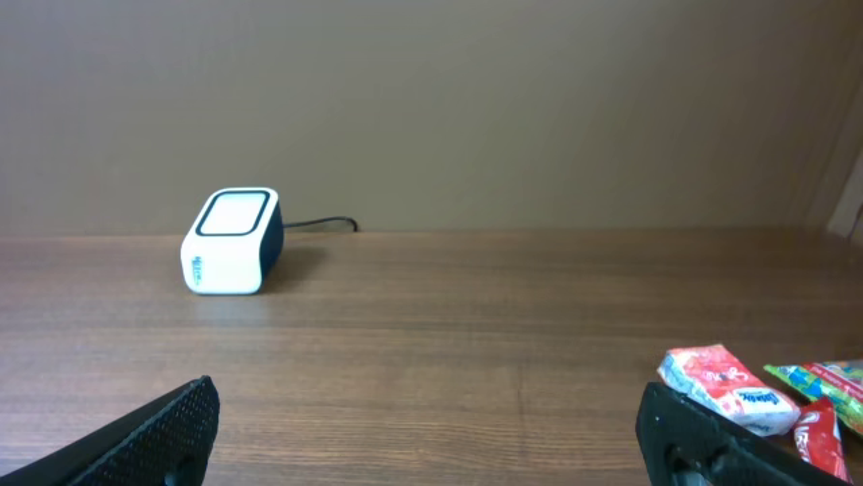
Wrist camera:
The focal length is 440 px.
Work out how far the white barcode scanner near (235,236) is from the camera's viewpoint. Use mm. 484 mm
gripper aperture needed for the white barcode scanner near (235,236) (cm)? 10.9 cm
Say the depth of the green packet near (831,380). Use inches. 12.4 in
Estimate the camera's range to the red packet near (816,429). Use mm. 287 mm
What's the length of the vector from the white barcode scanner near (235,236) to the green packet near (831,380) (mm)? 544 mm
